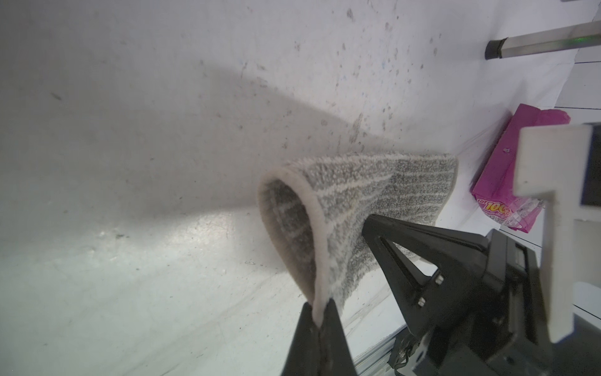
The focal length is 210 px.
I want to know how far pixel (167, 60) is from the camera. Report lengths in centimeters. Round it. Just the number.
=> 8
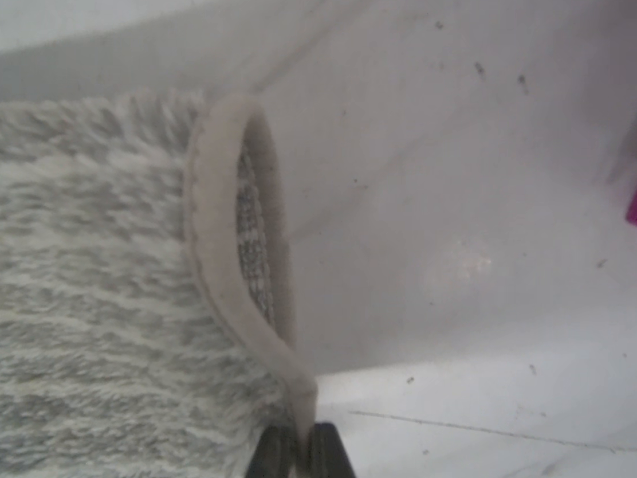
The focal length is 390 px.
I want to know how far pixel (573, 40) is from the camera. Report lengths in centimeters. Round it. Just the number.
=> 8
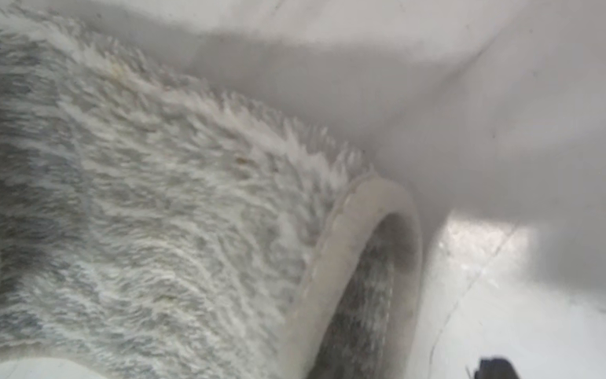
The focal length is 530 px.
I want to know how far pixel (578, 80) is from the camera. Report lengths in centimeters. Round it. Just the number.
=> 8
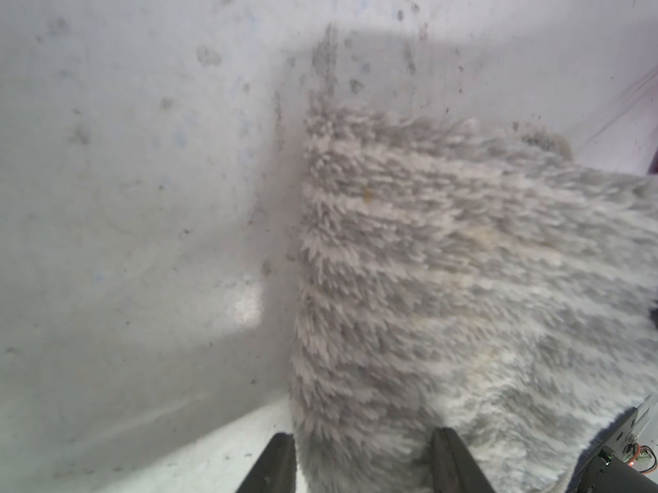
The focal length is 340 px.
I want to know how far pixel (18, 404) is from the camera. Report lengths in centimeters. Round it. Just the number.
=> 8
